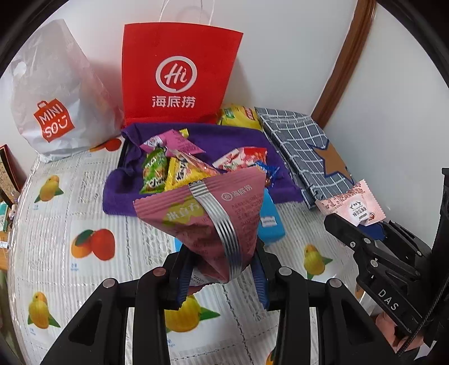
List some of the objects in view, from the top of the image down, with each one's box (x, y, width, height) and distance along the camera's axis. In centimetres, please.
- red paper bag: [122, 22, 121, 104], 27.0 cm
- yellow snack packet: [217, 105, 46, 26], 43.1 cm
- gray checkered cloth bag: [255, 108, 99, 100], 47.8 cm
- purple towel: [103, 123, 200, 93], 25.0 cm
- green snack packet: [140, 147, 28, 47], 25.9 cm
- yellow snack packet: [165, 157, 45, 34], 26.3 cm
- blue candy wrapper: [255, 161, 25, 26], 33.9 cm

